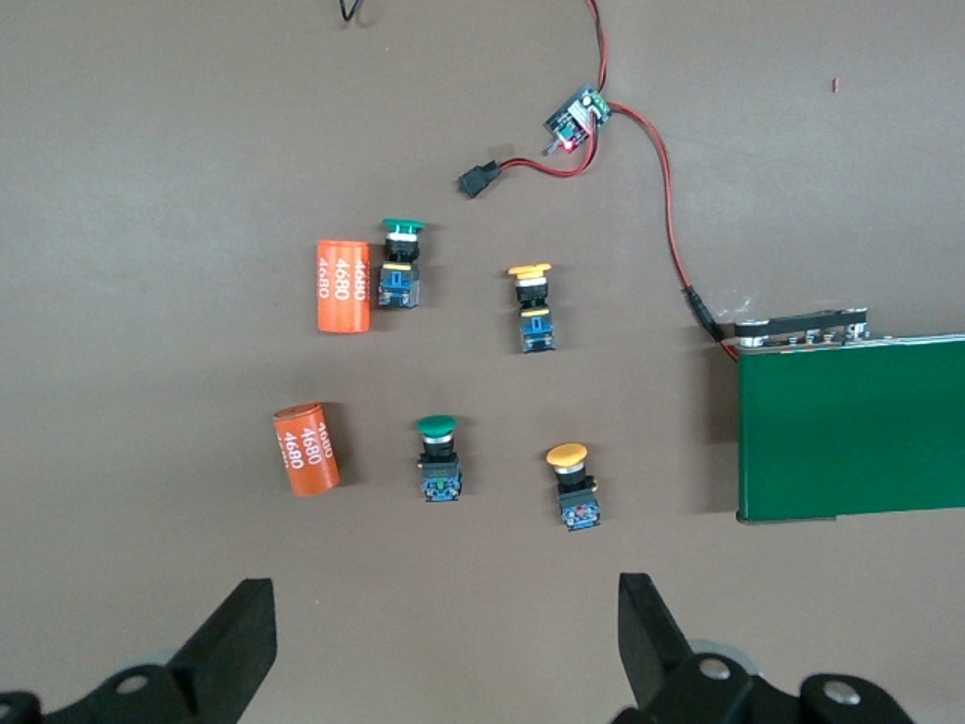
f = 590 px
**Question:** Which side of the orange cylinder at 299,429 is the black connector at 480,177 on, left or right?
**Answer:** Right

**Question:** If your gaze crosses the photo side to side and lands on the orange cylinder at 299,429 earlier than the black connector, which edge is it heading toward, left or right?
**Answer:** Right

